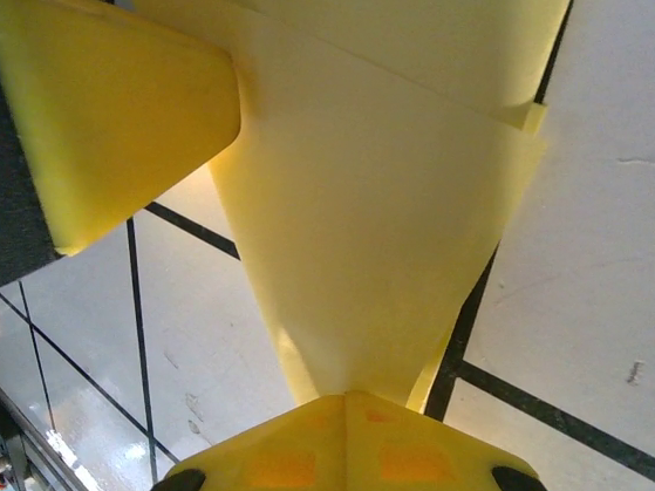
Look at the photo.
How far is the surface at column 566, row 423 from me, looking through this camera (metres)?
Measured from the camera, the surface at column 566, row 423 is 0.071 m away.

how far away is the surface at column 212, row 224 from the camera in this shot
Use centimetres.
The estimated depth of the surface at column 212, row 224 from the camera is 11.2 cm.

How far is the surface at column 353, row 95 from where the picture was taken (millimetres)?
The distance from the camera to the surface at column 353, row 95 is 76 mm.

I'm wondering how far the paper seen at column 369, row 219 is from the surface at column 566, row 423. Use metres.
The surface at column 566, row 423 and the paper seen at column 369, row 219 are 0.046 m apart.

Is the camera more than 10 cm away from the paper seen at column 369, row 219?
No

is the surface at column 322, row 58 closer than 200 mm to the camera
Yes

